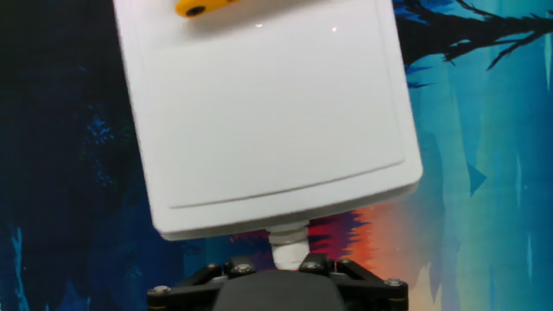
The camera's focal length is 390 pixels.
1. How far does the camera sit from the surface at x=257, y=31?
Approx. 0.235 meters.
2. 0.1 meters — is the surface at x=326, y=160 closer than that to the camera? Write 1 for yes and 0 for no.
0
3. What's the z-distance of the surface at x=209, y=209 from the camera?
Approx. 0.239 meters.
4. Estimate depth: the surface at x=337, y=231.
Approx. 0.442 meters.
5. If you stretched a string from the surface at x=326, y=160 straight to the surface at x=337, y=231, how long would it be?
Approx. 0.222 meters.
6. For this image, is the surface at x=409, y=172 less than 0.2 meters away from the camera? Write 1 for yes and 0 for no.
0
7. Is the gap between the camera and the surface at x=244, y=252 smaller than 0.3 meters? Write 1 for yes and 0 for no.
0
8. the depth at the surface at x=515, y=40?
Approx. 0.449 meters.
